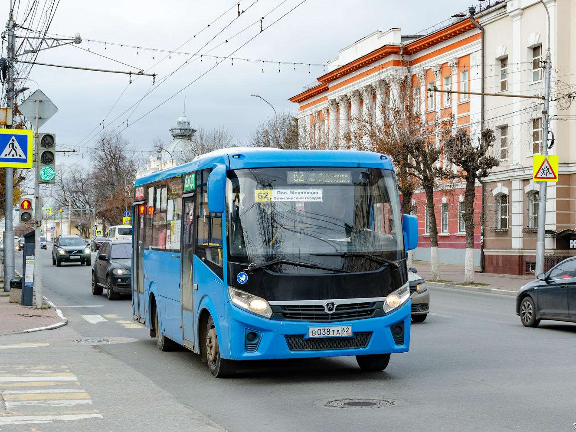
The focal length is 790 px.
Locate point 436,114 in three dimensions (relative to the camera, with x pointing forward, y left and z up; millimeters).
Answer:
(43727, -8251, 5642)

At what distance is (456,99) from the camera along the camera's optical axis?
43.6m

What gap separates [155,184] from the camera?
12412 millimetres

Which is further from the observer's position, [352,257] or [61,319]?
[61,319]

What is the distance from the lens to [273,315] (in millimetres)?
8618

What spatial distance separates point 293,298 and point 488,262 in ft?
104

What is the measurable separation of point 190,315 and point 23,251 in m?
10.4

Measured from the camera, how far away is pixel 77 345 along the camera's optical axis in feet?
42.6

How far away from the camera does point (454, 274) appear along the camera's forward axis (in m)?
37.0

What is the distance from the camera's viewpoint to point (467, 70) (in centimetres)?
4194

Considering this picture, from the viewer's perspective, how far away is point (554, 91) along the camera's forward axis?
1355 inches

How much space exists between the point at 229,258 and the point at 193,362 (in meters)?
2.76

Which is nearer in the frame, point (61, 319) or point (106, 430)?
point (106, 430)

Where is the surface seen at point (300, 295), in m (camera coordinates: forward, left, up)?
(8.65, -0.14, -0.87)

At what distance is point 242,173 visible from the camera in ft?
29.4

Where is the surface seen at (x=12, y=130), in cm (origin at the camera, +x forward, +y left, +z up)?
(1792, 627, 194)

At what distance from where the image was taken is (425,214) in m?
48.5

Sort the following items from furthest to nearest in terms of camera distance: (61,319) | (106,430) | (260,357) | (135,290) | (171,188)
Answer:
(61,319) > (135,290) > (171,188) > (260,357) > (106,430)

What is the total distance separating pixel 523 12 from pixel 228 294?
3210cm

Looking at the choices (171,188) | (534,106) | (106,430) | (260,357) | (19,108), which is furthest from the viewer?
(534,106)

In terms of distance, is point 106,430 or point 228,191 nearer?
point 106,430

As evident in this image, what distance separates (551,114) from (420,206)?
48.5 ft

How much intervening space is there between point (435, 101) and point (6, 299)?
2978cm
